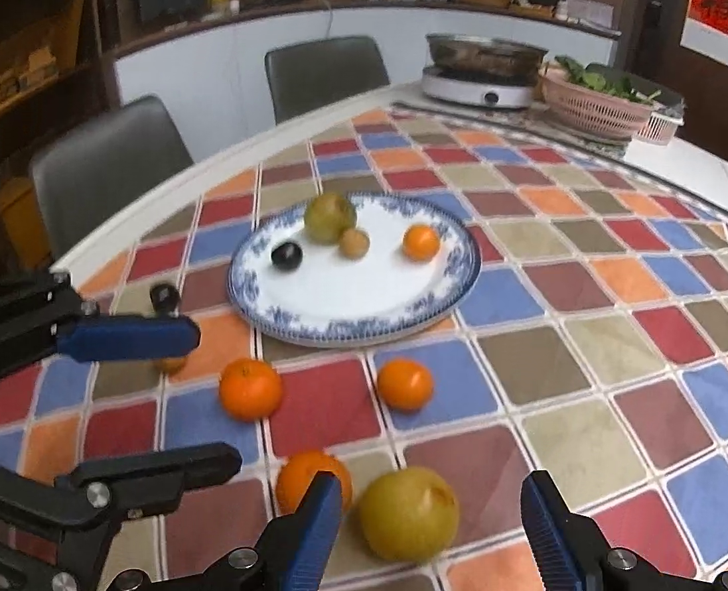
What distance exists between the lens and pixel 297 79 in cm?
90.5

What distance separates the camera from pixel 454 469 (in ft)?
0.698

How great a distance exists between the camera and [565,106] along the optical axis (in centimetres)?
63.9

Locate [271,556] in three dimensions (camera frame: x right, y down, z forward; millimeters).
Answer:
(-23, 56, 75)

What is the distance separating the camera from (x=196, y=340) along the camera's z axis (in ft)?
0.515

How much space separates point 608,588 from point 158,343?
164 mm

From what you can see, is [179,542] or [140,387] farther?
[140,387]

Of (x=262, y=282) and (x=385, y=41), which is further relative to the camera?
(x=385, y=41)

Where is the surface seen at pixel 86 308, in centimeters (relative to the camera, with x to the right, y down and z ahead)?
(-11.2, -0.1, 13.7)

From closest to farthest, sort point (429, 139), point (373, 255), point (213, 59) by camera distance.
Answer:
point (373, 255) < point (429, 139) < point (213, 59)

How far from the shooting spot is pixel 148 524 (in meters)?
0.195

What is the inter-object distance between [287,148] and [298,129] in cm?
9.8

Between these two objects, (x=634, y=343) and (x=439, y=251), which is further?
(x=439, y=251)

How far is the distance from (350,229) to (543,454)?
0.242 meters

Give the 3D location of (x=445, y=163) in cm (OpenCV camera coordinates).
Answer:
(10.5, -18.4, 53.5)

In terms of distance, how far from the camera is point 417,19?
1.639 m

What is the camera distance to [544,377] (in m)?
0.258

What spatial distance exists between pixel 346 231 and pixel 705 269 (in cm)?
40.6

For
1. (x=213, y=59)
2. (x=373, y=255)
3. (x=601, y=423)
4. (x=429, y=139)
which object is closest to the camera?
(x=601, y=423)

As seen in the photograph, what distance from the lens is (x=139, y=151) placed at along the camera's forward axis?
2.690ft

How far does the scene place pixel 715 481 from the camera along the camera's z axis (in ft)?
0.583

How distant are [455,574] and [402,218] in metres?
0.324

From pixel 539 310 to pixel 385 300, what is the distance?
125 mm
